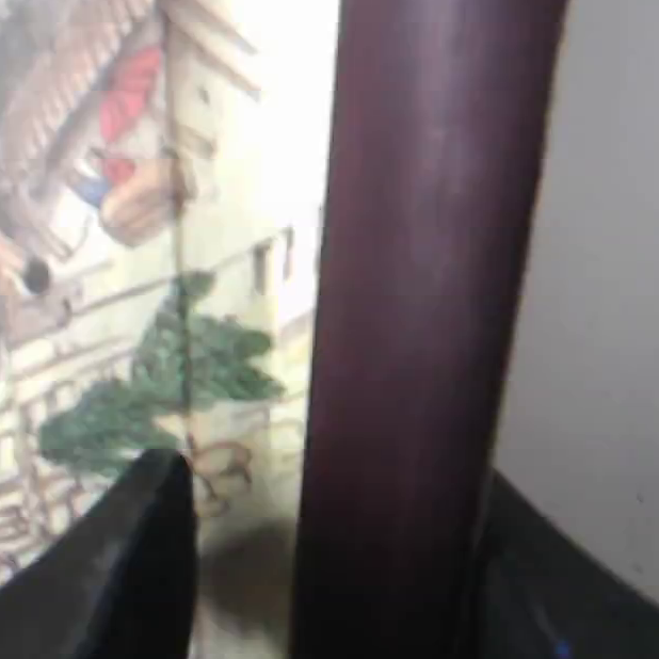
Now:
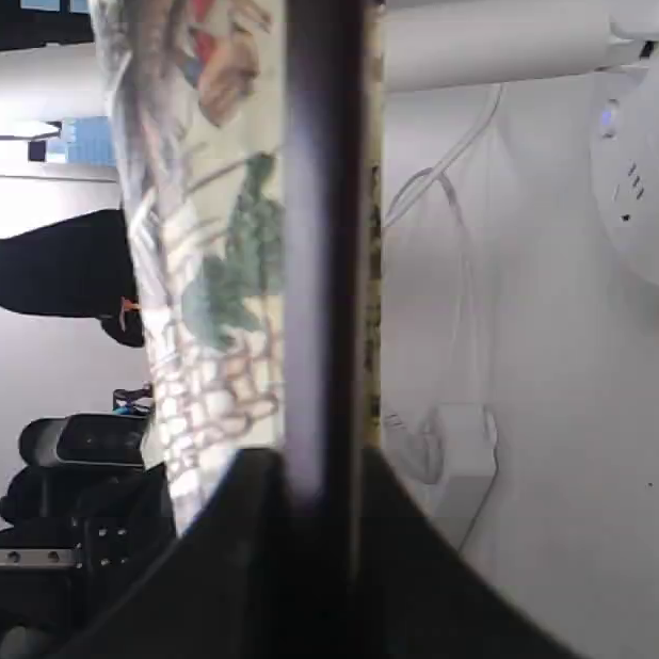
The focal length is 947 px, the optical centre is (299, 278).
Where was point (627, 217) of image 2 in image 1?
out of view
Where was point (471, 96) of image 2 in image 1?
out of view
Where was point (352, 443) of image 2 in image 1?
on the gripper
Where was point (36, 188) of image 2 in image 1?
out of view
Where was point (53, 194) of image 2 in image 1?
out of view
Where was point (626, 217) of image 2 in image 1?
out of view
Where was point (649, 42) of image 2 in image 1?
out of view
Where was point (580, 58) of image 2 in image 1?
out of view
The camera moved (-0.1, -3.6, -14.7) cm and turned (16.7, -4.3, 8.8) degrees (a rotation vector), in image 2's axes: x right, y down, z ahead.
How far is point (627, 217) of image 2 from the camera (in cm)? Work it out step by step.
In image 1: out of view, so can't triangulate
Estimated depth ≈ 40.8 cm
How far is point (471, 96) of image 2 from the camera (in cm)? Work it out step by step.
In image 1: out of view, so can't triangulate
Estimated depth ≈ 70.1 cm
